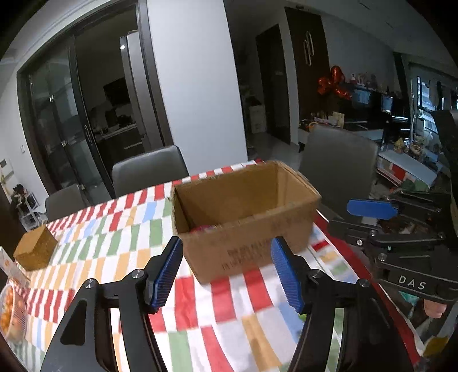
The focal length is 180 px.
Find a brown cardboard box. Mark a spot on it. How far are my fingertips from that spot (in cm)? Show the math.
Where the fingertips would meet: at (226, 240), depth: about 13.1 cm
Brown cardboard box: at (253, 204), depth: about 41.0 cm
Forward = object depth - fingertip depth = 41.0 - 13.1 = 27.9 cm
Right of the fingertips: about 6.4 cm
Down from the fingertips: about -1.1 cm
Total distance = sqrt(forward^2 + right^2 + down^2) = sqrt(27.9^2 + 6.4^2 + (-1.1)^2) = 28.6 cm
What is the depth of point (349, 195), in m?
0.613
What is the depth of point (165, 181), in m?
0.767
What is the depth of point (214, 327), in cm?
23.6
